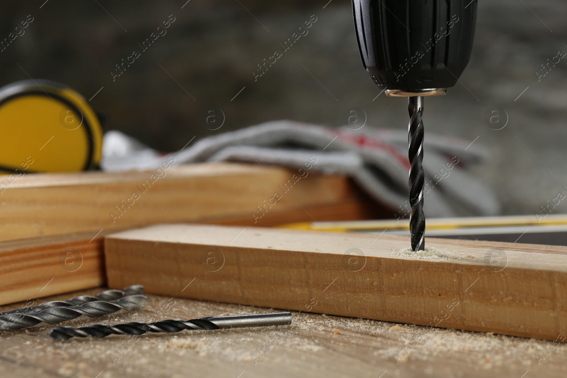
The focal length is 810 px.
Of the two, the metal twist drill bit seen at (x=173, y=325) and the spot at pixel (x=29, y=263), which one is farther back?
the spot at pixel (x=29, y=263)

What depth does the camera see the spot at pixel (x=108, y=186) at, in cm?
44.1 centimetres

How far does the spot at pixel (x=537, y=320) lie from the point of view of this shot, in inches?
12.5 inches

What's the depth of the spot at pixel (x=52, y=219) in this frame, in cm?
41.6 centimetres

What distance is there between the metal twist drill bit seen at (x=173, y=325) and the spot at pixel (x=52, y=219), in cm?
11.6 centimetres

